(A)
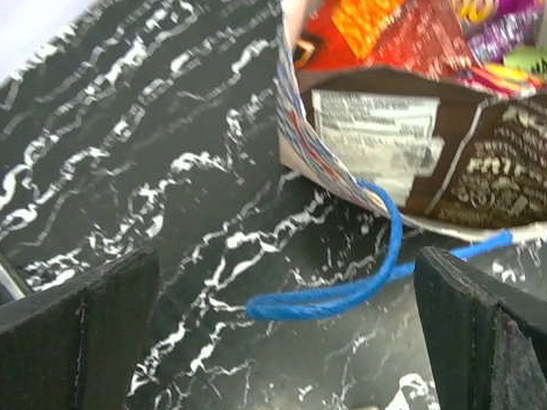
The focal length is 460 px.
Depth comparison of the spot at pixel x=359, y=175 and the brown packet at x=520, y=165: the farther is the spot at pixel x=359, y=175.
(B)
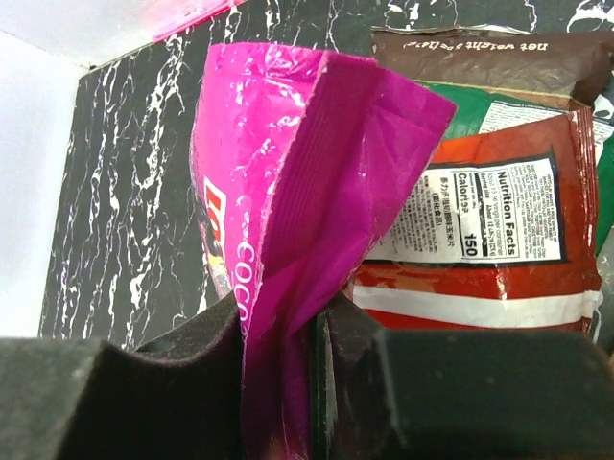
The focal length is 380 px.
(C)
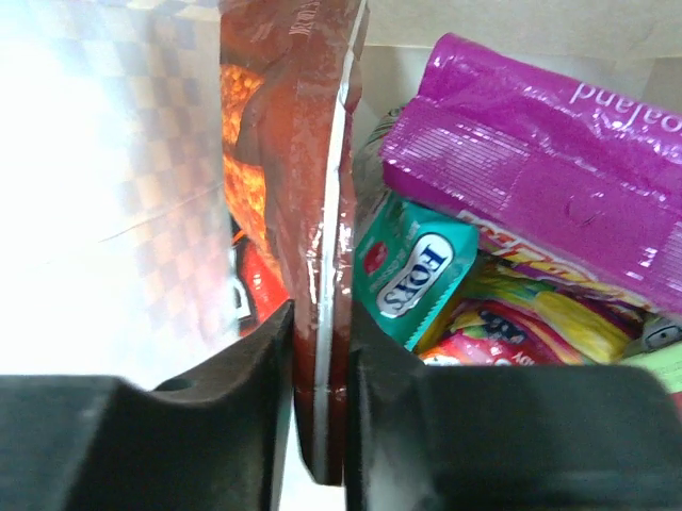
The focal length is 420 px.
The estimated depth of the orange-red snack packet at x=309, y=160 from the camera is 0.102 meters.
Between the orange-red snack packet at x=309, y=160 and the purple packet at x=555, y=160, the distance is 0.079 meters.
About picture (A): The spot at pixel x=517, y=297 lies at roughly 0.093 meters from the camera.
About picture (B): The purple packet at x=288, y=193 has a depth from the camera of 0.081 meters.
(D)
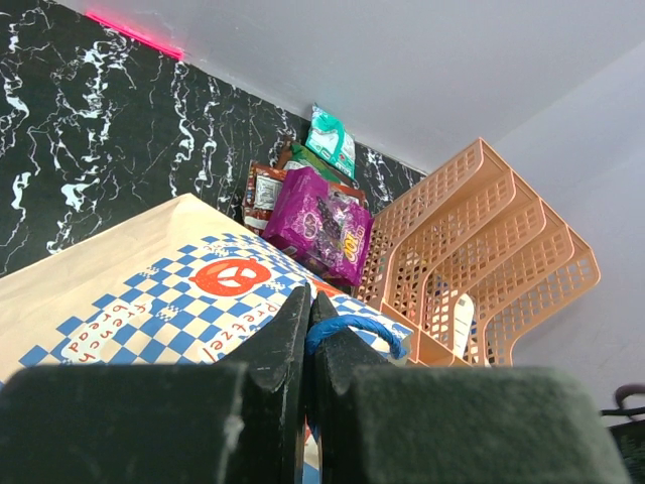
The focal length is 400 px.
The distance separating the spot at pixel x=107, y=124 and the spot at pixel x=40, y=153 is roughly 0.105 meters.
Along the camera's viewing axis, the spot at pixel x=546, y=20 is 0.772 meters out.
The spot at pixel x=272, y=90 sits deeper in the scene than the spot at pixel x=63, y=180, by 0.346 meters.
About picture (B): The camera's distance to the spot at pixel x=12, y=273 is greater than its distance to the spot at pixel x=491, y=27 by 0.325 meters.
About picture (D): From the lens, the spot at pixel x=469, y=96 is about 0.915 meters away.
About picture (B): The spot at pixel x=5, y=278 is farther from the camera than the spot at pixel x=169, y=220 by 0.139 meters.
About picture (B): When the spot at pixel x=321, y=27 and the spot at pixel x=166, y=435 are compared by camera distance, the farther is the spot at pixel x=321, y=27.
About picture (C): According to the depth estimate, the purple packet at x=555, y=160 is 0.129 meters from the camera.
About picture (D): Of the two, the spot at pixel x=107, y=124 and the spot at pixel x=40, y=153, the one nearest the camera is the spot at pixel x=40, y=153.
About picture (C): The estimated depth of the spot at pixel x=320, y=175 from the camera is 0.101 meters.
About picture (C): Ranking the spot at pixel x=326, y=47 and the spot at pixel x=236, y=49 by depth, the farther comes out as the spot at pixel x=236, y=49.
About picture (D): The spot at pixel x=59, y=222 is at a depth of 0.451 meters.
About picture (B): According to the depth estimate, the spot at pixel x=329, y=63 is 0.074 meters from the camera.
